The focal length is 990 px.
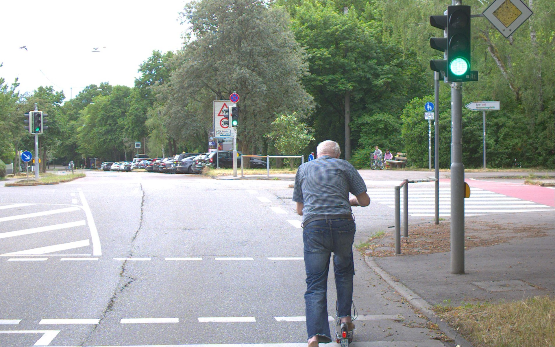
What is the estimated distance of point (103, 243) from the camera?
612 inches

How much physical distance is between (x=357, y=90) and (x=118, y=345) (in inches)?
2126

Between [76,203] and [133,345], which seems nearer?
[133,345]

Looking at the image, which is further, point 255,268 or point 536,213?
point 536,213

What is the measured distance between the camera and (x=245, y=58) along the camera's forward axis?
5009cm

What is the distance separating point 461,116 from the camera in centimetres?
3833

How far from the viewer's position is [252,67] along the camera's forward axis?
49.7 metres

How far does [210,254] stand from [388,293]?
13.4 feet

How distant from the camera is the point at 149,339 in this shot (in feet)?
26.4

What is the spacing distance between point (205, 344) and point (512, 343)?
244 centimetres

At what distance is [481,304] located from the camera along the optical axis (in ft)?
30.9

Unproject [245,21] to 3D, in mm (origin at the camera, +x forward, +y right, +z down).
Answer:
(50711, -1545, -7552)

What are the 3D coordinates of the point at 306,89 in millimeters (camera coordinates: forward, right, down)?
(52412, 1628, -4247)

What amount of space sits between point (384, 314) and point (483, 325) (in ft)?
5.40

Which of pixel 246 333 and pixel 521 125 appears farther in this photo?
pixel 521 125

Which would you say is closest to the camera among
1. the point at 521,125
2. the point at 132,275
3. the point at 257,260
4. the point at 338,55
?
the point at 132,275

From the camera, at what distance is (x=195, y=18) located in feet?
175

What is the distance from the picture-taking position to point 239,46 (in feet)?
166

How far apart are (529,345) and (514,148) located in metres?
37.2

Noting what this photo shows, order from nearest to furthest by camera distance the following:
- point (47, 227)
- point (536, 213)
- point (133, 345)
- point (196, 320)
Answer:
point (133, 345)
point (196, 320)
point (47, 227)
point (536, 213)

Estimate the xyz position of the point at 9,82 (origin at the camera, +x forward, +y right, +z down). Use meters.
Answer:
(62.32, -16.72, -5.47)

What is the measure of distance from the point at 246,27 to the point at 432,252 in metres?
37.4

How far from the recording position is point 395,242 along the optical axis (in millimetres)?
15966
